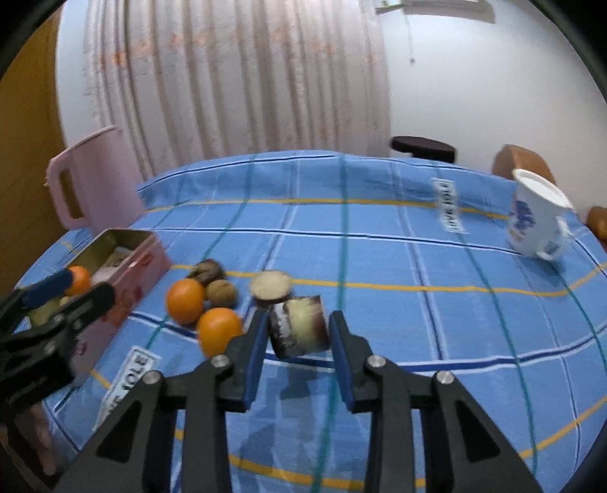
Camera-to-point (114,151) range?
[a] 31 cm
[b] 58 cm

[a]

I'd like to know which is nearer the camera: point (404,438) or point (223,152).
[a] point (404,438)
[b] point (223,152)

[a]

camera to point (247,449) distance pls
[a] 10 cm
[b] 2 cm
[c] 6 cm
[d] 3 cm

[a]

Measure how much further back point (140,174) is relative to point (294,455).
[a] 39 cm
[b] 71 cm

[b]

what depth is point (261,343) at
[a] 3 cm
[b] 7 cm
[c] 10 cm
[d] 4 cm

[c]

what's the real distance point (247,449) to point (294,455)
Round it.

3 cm

